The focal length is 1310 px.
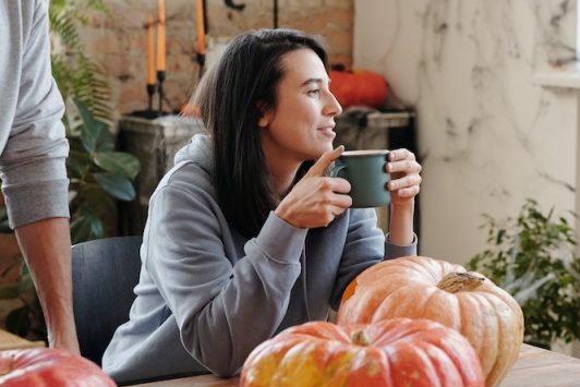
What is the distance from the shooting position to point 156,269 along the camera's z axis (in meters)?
2.02

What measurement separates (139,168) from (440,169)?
0.96 metres

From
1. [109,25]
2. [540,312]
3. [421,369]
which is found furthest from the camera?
[109,25]

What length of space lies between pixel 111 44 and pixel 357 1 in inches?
35.3

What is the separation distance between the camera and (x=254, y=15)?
4.23 meters

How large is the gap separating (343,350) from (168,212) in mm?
676

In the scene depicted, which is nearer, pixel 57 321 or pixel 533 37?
pixel 57 321

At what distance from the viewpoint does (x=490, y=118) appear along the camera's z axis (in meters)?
3.85

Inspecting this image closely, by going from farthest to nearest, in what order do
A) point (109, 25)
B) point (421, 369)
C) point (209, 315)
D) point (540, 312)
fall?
point (109, 25)
point (540, 312)
point (209, 315)
point (421, 369)

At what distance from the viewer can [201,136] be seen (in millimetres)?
2150

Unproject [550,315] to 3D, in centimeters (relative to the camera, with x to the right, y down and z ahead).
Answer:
(68, 32, 340)

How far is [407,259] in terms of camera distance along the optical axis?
1.81 m

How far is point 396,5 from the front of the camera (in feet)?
13.8

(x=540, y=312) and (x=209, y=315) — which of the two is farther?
(x=540, y=312)

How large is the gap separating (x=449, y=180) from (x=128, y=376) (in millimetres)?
2153

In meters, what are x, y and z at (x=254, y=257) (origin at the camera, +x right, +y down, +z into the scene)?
(-0.05, 0.09, 1.84)

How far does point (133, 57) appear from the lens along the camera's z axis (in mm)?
4028

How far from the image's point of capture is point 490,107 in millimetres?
3849

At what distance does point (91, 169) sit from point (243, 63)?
70.3 inches

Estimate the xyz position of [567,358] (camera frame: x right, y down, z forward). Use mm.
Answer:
(408, 242, 1919)

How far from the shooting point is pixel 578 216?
139 inches

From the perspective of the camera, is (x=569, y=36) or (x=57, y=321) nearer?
(x=57, y=321)

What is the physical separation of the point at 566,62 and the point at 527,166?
0.34 m
